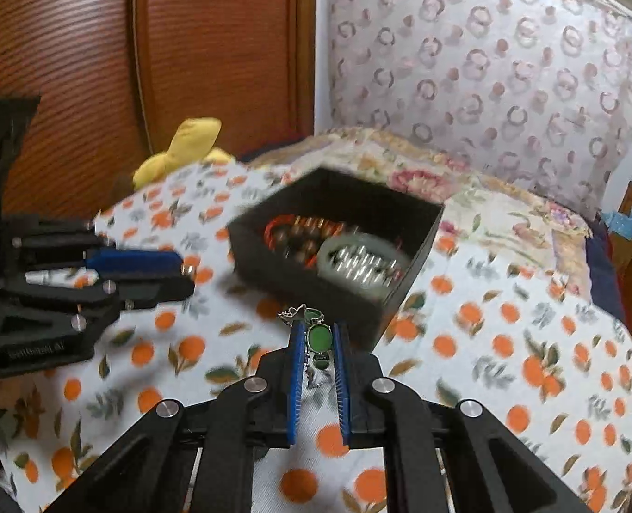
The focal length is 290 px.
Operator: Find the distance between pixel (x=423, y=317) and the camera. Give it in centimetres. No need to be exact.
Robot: 21cm
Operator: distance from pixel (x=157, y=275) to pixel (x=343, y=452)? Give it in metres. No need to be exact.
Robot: 0.14m
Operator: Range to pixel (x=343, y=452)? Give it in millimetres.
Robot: 135mm
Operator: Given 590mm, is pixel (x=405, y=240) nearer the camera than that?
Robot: yep
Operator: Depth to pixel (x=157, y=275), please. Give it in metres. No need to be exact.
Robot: 0.13m
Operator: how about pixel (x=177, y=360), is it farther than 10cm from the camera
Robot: yep
